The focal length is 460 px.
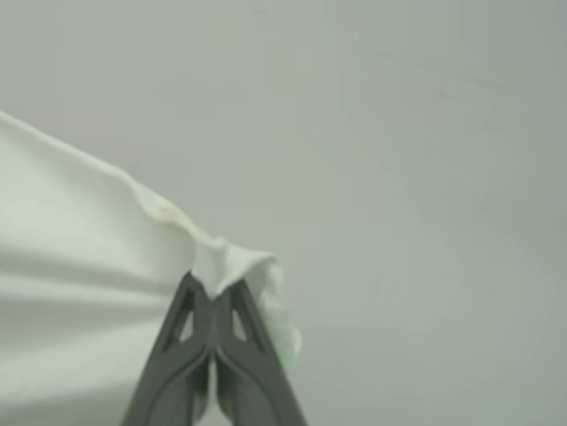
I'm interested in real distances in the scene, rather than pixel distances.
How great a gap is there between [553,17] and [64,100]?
413 millimetres

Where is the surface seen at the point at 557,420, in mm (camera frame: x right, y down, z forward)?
(256, 196, 449)

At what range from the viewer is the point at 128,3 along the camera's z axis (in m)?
0.37

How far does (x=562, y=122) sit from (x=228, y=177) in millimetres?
294

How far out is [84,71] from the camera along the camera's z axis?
0.35 metres

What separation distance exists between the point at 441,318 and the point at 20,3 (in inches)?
17.05

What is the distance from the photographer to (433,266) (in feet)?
1.32

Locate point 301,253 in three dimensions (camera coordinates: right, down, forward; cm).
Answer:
(1.3, 3.3, 38.1)

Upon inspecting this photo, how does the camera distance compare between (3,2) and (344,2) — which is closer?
(3,2)

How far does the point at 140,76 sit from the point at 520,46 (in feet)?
1.06

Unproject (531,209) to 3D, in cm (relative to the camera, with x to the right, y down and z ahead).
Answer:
(21.1, -0.2, 42.8)

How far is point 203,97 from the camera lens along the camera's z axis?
0.38m

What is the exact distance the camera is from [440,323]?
0.41 metres

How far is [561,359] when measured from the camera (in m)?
0.44

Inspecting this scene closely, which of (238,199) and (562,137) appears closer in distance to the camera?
(238,199)

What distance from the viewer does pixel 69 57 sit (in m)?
0.35

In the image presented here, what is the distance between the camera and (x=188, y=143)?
1.184ft

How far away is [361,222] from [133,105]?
0.674ft

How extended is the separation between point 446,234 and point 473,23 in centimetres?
18.0

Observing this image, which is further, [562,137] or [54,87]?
[562,137]

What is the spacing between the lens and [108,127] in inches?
13.47
